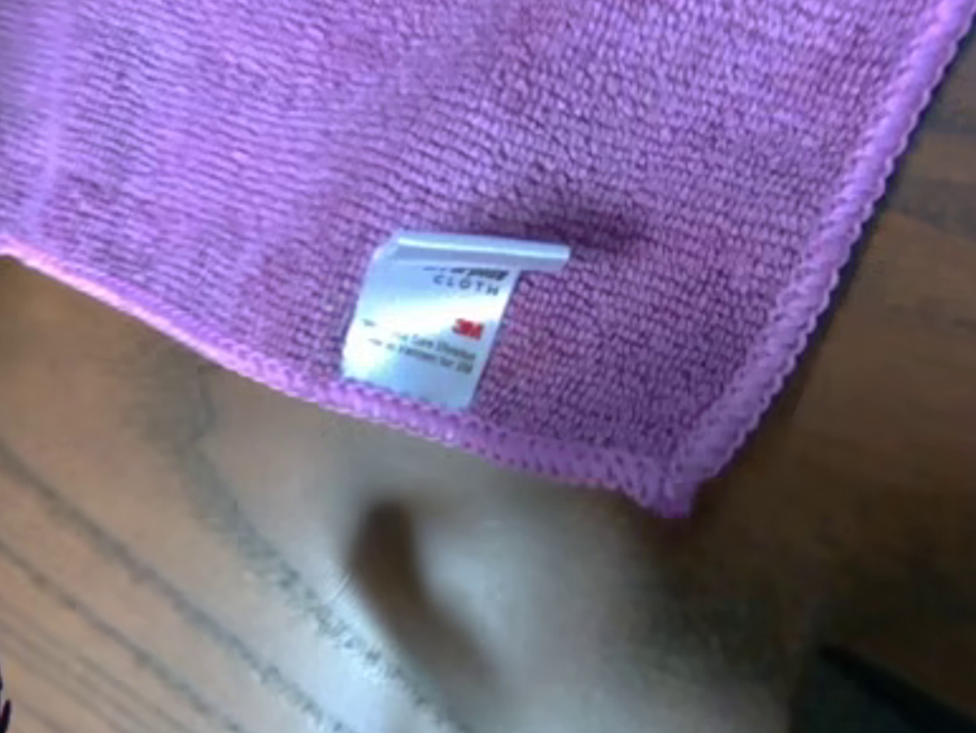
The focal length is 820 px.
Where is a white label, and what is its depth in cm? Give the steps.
Position in the image: (438, 319)
Edge pixels: (423, 401), (475, 237)
Span in pixels = sqrt((475 - 423)**2 + (401 - 237)**2) = 172 px
Real span ~ 2.3 cm
Distance from the camera = focal length * real span / span in pixels = 820 * 2.3 / 172 = 11.0 cm
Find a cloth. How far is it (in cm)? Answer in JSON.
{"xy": [299, 127], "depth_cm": 12.4}
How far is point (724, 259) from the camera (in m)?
0.10
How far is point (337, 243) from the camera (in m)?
0.12
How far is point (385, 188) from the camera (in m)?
0.11
